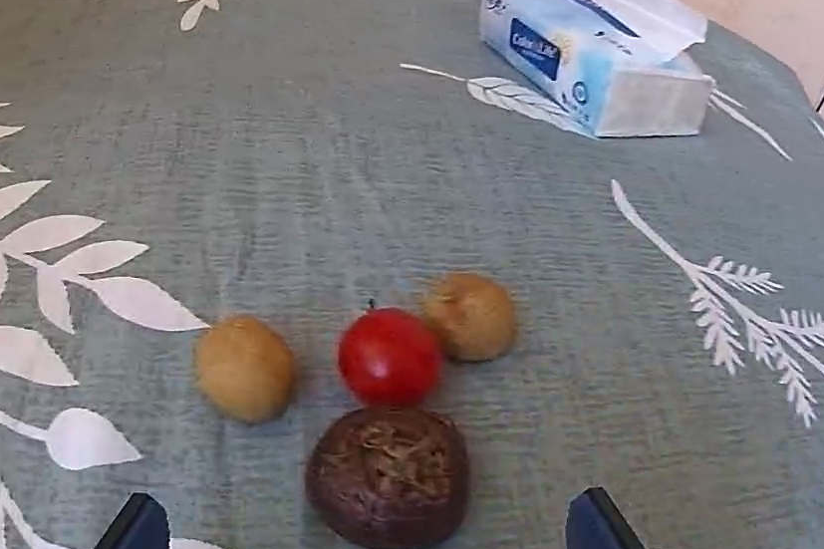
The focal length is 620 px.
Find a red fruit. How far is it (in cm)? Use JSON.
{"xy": [387, 349], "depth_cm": 16.0}
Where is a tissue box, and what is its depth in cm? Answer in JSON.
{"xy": [542, 25], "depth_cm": 29.7}
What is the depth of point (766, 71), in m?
0.42
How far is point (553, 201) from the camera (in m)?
0.25
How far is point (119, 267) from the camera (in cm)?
19.3
